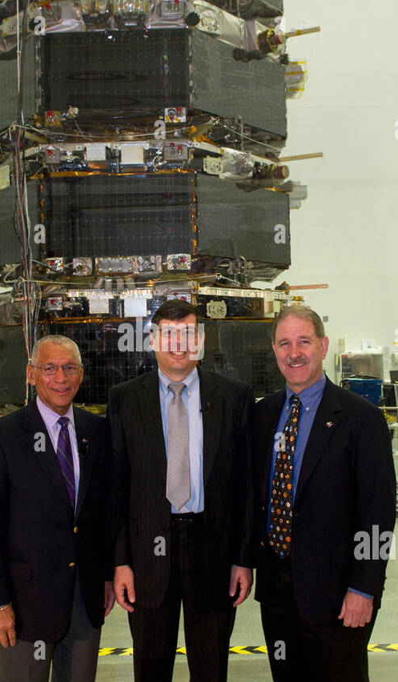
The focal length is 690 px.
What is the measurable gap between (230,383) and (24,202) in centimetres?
276

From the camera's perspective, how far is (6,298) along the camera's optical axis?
5.24 m

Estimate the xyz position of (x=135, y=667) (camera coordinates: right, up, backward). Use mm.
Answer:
(-253, -1313, -2700)

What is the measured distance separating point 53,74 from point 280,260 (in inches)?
86.3

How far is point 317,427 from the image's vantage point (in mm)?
2562

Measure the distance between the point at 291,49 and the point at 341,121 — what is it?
5.03 feet

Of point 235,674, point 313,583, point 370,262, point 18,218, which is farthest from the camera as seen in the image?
point 370,262

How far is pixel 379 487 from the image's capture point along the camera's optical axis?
2.47m

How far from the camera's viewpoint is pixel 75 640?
2675 millimetres

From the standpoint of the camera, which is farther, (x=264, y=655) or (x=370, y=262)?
(x=370, y=262)

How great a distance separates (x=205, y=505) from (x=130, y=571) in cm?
39

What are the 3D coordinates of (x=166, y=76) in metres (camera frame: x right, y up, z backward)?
(-0.23, 1.86, -4.98)

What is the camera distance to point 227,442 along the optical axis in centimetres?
273

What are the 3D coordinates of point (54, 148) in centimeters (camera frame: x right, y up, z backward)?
(-102, 135, -489)

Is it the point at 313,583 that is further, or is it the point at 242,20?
the point at 242,20

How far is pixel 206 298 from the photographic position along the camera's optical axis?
16.9ft

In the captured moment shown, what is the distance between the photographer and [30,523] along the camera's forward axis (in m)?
2.54

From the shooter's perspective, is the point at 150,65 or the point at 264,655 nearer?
the point at 264,655

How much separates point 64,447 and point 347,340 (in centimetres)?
597

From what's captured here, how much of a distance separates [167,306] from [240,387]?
46 centimetres

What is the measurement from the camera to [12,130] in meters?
4.98

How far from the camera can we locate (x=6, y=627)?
246 centimetres

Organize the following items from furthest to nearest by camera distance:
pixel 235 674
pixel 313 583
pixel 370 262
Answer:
1. pixel 370 262
2. pixel 235 674
3. pixel 313 583
